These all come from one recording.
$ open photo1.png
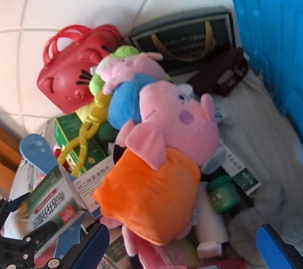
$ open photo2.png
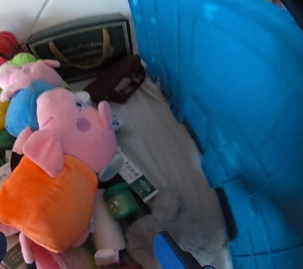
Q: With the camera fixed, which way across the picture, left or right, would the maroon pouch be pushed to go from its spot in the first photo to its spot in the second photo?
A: left
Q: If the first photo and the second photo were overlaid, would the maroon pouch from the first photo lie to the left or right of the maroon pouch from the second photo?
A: right
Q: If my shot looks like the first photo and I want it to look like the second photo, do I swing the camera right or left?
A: right
